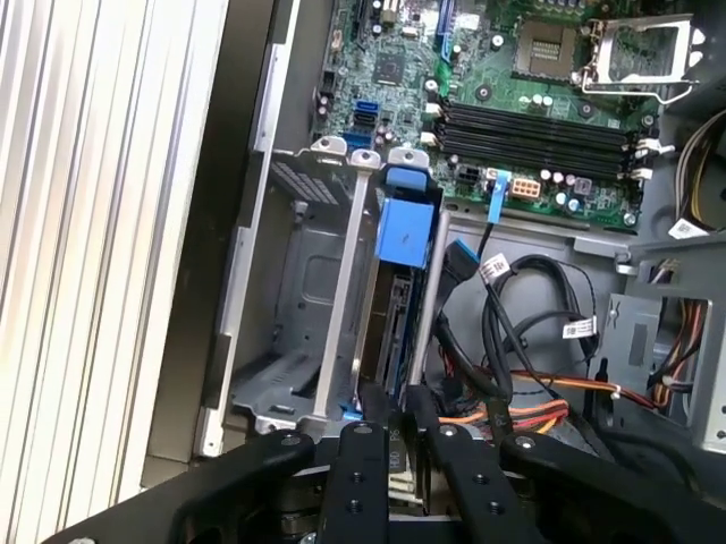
the chip at <546, 45> width (real):
1.6 inches.
depth at the circuit board:
13.0 inches.
